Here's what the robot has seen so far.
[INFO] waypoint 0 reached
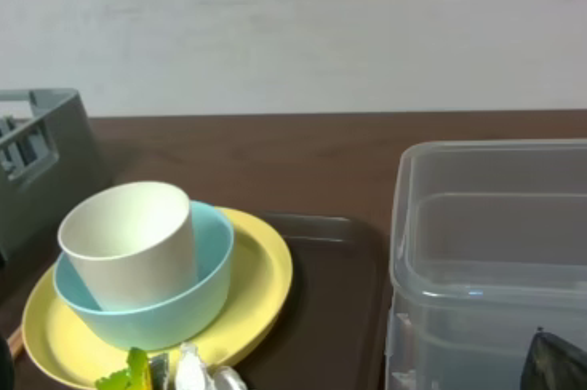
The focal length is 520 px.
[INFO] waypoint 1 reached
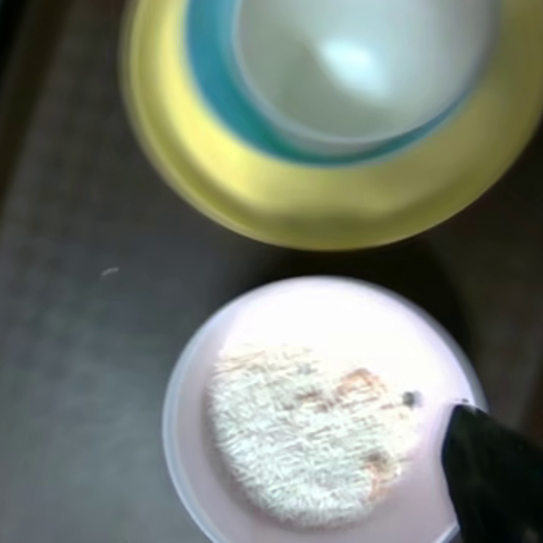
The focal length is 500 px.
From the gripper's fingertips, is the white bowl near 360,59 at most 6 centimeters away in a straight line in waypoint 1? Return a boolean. false
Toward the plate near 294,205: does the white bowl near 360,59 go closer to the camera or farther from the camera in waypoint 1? farther
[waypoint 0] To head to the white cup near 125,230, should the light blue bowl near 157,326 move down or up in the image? up
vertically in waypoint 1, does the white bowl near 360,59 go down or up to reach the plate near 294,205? down
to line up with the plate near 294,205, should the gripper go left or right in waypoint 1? right
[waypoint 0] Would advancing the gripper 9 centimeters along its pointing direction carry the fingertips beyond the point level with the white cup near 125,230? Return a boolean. false
